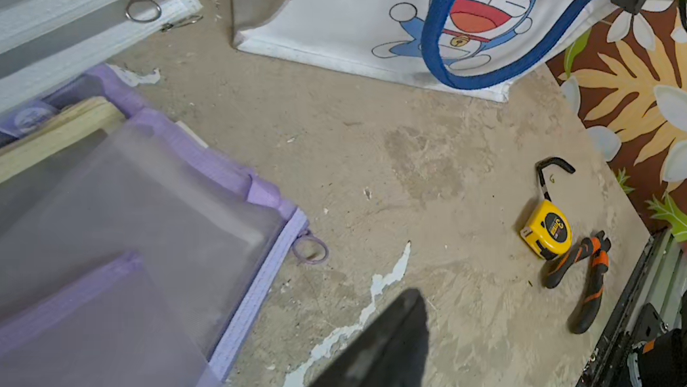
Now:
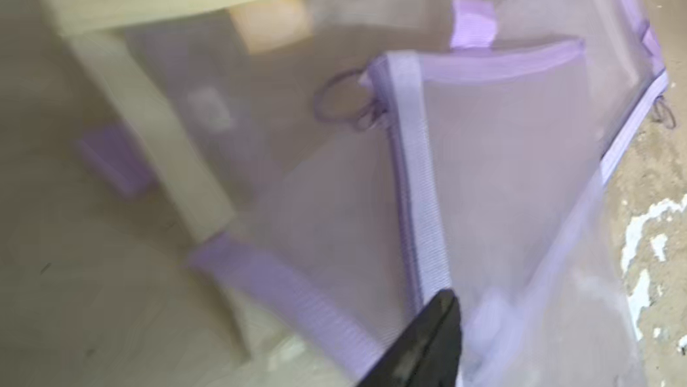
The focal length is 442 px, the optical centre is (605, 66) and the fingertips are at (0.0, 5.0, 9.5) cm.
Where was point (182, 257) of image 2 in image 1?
out of view
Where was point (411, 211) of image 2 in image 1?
out of view
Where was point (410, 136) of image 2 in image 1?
out of view
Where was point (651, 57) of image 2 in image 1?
[270, 207]
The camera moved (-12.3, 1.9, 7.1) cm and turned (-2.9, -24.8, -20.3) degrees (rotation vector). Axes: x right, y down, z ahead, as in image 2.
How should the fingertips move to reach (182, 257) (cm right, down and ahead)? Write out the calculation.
Same point in image 1: out of view, so can't triangulate
Estimated depth ≈ 13.0 cm
Right of the camera ≈ -12.5 cm
Down from the camera ≈ 5.3 cm
From the fingertips = (right, down, depth) - fingertips = (-12.5, 5.3, 13.0) - (0.0, 5.0, 9.5) = (-12.5, 0.3, 3.5) cm
If I closed now, would that point be between the fingertips? no
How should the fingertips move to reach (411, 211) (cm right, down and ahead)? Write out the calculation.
Same point in image 1: out of view, so can't triangulate
Estimated depth ≈ 14.9 cm
Right of the camera ≈ -6.5 cm
Down from the camera ≈ 4.6 cm
From the fingertips = (right, down, depth) - fingertips = (-6.5, 4.6, 14.9) - (0.0, 5.0, 9.5) = (-6.5, -0.4, 5.4) cm
If I closed now, would that point be between the fingertips? no
